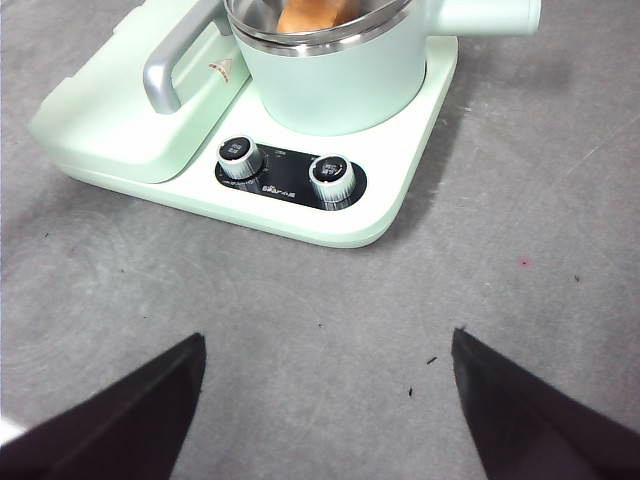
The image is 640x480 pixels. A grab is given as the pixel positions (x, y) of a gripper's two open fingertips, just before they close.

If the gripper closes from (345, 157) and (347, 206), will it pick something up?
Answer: Yes

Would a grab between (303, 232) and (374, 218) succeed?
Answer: No

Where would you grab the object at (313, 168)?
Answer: [[300, 191], [367, 173]]

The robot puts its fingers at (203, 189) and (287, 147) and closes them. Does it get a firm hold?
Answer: No

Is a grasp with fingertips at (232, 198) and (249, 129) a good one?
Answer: No

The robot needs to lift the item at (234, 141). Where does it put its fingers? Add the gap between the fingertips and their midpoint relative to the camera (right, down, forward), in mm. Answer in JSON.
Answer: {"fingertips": [[217, 141], [267, 184]], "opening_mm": 75, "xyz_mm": [-73, -64, 380]}

